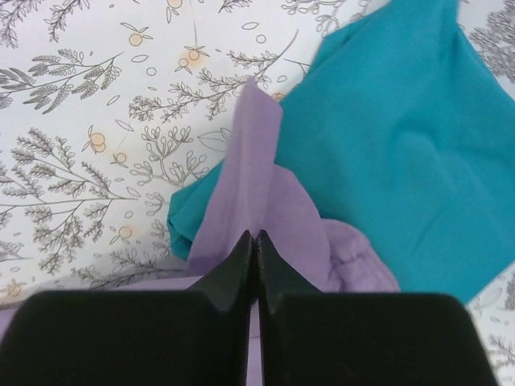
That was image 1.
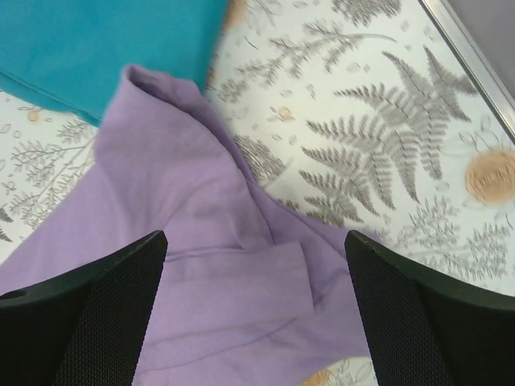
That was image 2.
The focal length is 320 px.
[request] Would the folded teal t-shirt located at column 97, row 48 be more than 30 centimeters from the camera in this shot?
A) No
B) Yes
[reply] A)
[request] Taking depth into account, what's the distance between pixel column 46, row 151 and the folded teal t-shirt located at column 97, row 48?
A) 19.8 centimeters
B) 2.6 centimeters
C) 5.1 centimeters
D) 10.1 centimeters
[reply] D)
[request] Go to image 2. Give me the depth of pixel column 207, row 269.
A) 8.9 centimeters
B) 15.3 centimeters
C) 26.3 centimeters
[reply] C)
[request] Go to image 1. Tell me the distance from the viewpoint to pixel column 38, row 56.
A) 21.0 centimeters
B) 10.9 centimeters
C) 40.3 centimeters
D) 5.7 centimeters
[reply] A)
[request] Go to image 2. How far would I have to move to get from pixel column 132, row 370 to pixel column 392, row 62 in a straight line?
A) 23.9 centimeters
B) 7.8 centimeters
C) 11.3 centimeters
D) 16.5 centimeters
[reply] A)
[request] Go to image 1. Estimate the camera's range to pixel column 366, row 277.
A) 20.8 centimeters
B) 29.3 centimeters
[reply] A)
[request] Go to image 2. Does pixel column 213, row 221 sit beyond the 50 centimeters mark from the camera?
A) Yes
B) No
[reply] B)
